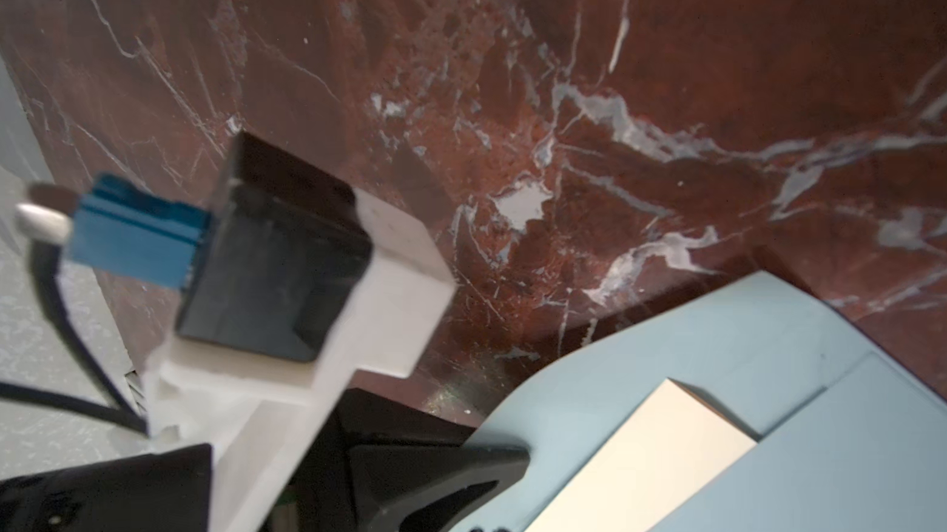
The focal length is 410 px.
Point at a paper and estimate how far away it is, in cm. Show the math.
Pixel: (676, 445)
Opposite edges: (596, 453), (654, 524)
Span in the image = √((654 - 596)² + (524 - 453)²) = 92 px
Physical span ≈ 3.4 cm
Depth = focal length × physical span / span in the image = 410 × 3.4 / 92 = 15.2 cm
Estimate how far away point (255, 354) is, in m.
0.08
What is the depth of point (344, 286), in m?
0.08
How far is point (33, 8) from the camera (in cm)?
29.8
